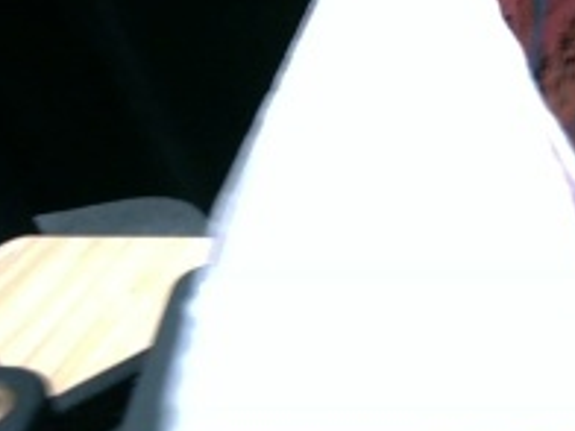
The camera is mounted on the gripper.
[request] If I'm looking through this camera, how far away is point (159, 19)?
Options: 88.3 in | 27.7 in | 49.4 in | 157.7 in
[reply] 49.4 in
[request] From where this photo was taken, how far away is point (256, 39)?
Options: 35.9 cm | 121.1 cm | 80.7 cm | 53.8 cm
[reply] 121.1 cm
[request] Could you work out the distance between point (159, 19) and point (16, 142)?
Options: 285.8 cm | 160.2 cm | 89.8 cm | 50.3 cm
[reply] 50.3 cm
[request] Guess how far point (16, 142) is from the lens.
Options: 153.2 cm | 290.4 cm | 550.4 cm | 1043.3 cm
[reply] 153.2 cm
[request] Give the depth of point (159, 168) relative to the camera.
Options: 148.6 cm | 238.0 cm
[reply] 148.6 cm
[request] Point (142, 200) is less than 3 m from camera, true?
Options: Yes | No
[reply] Yes
